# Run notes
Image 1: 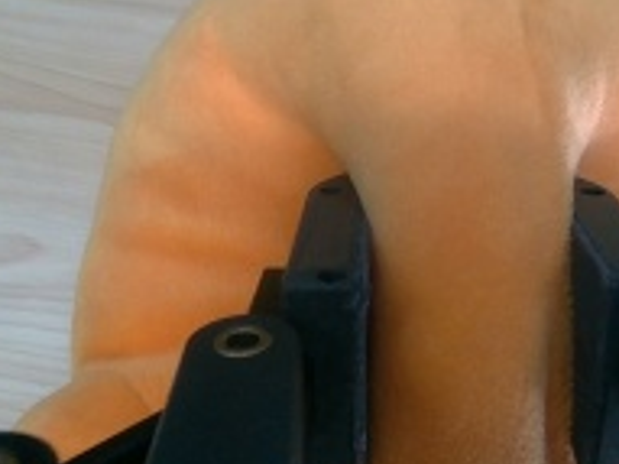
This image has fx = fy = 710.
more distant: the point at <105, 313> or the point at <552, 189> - the point at <105, 313>
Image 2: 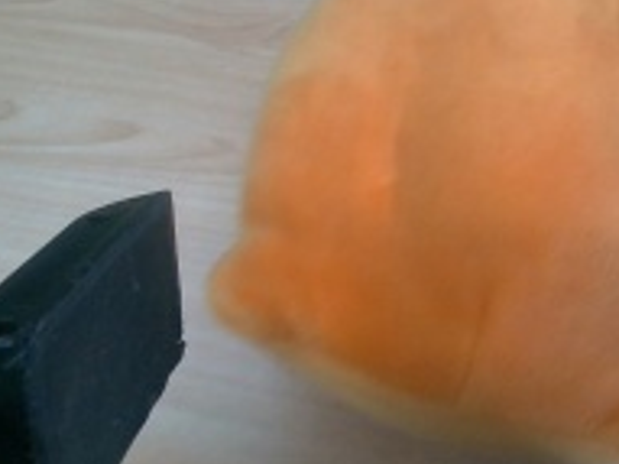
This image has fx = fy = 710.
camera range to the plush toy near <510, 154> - 127mm
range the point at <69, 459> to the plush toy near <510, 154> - 90mm
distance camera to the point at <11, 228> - 247mm
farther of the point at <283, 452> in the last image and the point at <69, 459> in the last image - the point at <283, 452> in the last image
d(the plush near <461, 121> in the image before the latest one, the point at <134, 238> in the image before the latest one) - 57mm
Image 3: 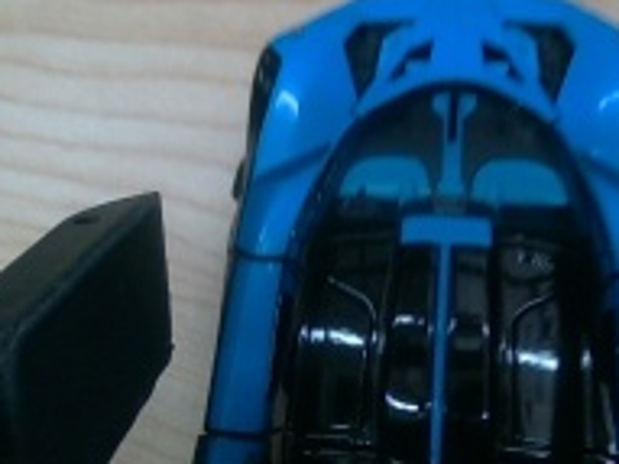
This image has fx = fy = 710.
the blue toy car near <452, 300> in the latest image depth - 82mm
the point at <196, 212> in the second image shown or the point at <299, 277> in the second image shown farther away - the point at <196, 212> in the second image shown
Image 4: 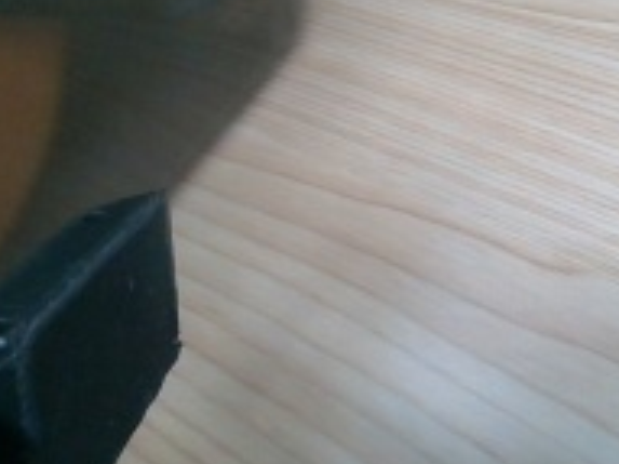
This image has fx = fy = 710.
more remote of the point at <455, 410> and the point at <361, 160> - the point at <361, 160>
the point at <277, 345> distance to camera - 145mm
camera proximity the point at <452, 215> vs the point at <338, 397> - the point at <338, 397>
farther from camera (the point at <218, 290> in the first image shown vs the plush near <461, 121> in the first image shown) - the point at <218, 290> in the first image shown
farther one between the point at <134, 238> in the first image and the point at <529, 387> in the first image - the point at <134, 238> in the first image
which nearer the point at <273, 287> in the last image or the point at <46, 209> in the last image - the point at <273, 287> in the last image
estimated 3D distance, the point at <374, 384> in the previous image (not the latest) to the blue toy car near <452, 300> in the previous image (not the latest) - 13mm
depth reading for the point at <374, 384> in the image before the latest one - 81mm
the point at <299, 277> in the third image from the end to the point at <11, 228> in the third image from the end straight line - 141mm
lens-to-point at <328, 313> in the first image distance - 75mm
